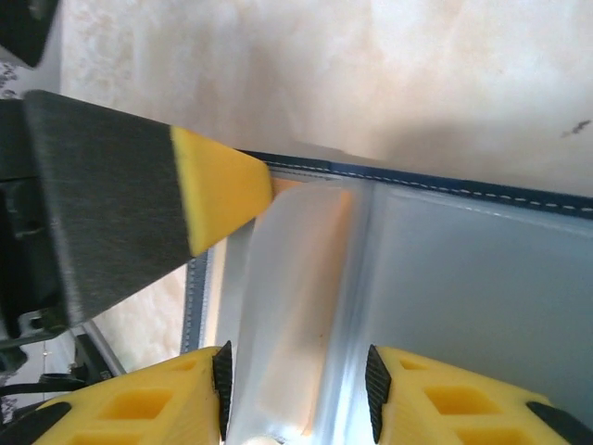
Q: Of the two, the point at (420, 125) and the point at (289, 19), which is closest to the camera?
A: The point at (420, 125).
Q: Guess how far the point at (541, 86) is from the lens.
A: 8.1 centimeters.
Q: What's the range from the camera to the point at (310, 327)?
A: 12.3 centimeters.
